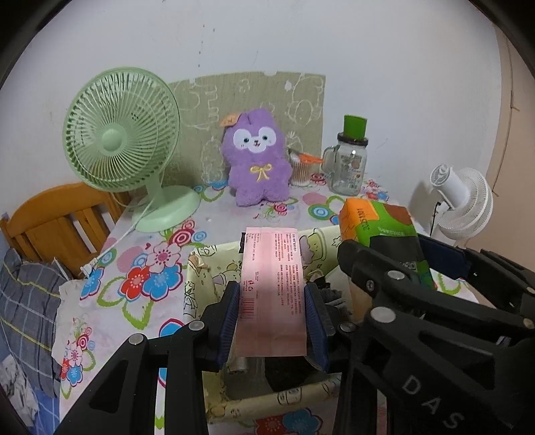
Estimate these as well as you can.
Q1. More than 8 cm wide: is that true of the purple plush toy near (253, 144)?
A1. yes

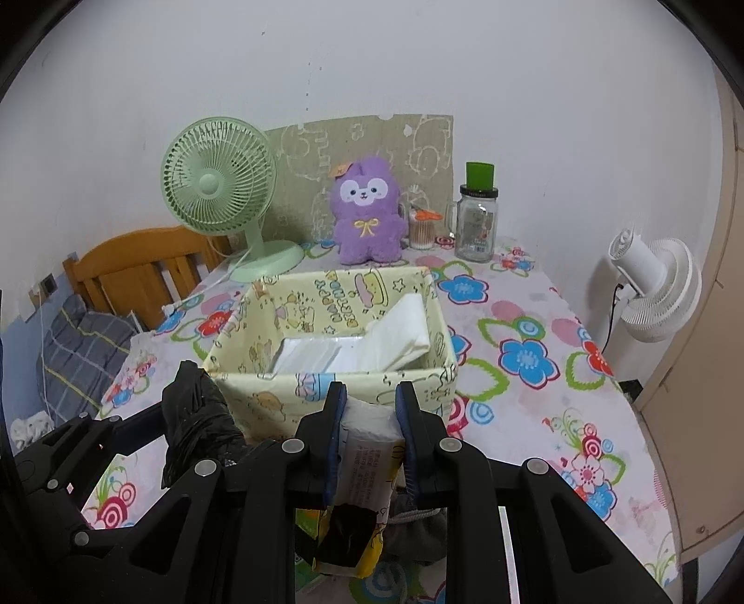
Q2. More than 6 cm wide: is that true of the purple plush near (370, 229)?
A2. yes

